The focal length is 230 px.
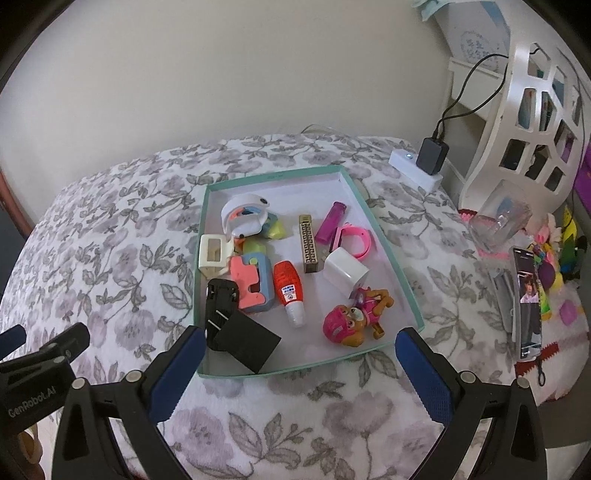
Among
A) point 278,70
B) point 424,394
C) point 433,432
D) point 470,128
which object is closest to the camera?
point 424,394

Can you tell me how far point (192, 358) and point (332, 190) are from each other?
33.9cm

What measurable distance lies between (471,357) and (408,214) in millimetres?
240

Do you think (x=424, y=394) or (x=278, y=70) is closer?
(x=424, y=394)

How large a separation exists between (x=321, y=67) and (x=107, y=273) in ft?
2.014

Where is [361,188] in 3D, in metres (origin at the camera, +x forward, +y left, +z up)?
(0.388, -0.115, 0.093)

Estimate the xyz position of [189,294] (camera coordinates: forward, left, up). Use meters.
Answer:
(0.262, 0.134, -0.067)

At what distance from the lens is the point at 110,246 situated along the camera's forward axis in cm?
32.3

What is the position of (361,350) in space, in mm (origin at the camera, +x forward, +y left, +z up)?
(211, -69, -113)

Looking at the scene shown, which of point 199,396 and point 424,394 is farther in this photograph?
point 199,396

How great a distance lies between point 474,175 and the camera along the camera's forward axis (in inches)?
12.50

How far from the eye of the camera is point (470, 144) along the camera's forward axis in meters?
0.523

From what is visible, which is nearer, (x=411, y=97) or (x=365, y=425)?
(x=365, y=425)

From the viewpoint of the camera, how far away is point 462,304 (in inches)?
9.28

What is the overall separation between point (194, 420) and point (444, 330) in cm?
30.0

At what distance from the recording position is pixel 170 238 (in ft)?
1.071

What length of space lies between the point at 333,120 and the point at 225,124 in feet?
0.923

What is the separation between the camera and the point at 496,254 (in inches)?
11.80

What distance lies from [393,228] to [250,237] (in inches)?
8.21

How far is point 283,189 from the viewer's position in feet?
1.255

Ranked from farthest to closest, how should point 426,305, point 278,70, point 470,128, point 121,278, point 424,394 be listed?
point 470,128, point 278,70, point 121,278, point 426,305, point 424,394

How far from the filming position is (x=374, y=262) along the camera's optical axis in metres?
0.280

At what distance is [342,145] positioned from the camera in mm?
493
